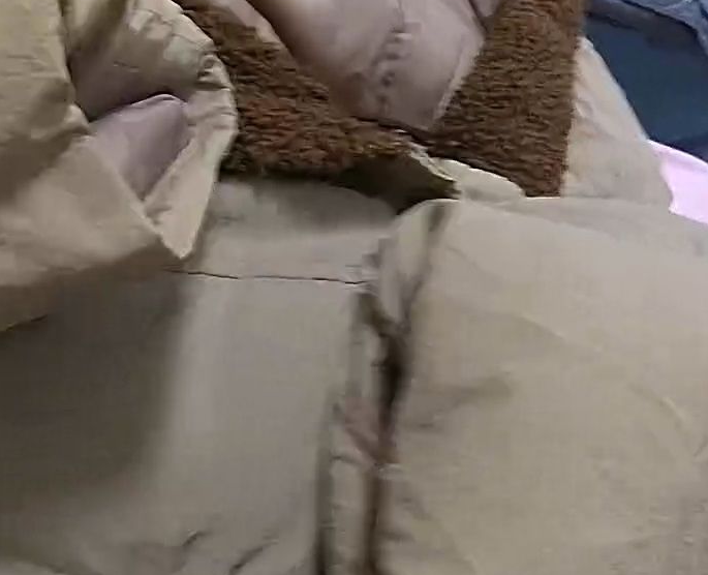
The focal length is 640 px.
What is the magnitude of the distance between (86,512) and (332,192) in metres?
0.121

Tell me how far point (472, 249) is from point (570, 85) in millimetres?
172

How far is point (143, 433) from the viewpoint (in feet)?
0.452

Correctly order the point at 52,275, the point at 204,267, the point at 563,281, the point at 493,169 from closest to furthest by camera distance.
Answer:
1. the point at 52,275
2. the point at 563,281
3. the point at 204,267
4. the point at 493,169

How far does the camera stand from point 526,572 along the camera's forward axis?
0.302ft

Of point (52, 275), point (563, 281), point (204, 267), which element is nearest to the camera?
point (52, 275)

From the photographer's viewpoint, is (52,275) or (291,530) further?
(291,530)

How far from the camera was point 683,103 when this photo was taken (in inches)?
27.41

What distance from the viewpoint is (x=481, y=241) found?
5.21 inches

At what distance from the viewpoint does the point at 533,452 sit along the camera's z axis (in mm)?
105

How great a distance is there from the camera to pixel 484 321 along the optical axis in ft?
0.394

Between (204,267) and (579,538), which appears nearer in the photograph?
(579,538)

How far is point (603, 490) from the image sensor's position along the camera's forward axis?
100 millimetres

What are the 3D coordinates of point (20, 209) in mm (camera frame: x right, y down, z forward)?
(-50, -15, 86)

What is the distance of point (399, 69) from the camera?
237 mm

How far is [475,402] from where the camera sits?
11.2 centimetres

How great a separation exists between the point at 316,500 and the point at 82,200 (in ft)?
0.290

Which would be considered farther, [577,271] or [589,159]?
[589,159]

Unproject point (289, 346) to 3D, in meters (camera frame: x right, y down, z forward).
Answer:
(-0.017, 0.015, 0.164)

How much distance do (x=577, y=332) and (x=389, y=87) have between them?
0.492ft

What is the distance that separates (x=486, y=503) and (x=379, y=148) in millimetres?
125

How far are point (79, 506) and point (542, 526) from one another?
9.8 centimetres

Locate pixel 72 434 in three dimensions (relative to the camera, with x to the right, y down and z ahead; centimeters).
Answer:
(-6.5, 2.8, 13.1)
